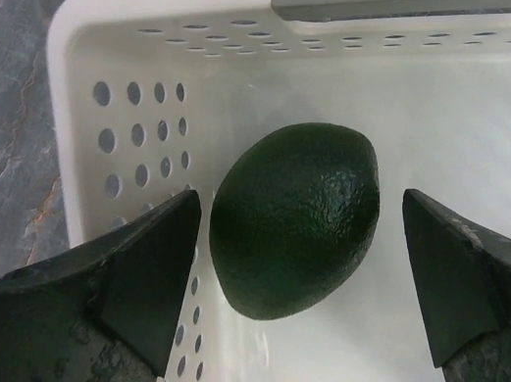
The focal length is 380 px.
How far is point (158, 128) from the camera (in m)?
0.149
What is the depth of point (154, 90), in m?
0.146
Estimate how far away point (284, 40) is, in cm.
13.2
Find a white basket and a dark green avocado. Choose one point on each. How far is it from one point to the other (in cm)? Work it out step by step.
White basket: pixel (162, 20), depth: about 10.1 cm
Dark green avocado: pixel (293, 215), depth: about 12.2 cm
Difference across the image: about 6.5 cm
Depth difference = 12.2 - 10.1 = 2.1 cm
Distance = sqrt(difference across the image^2 + depth difference^2) = sqrt(6.5^2 + 2.1^2) = 6.8 cm
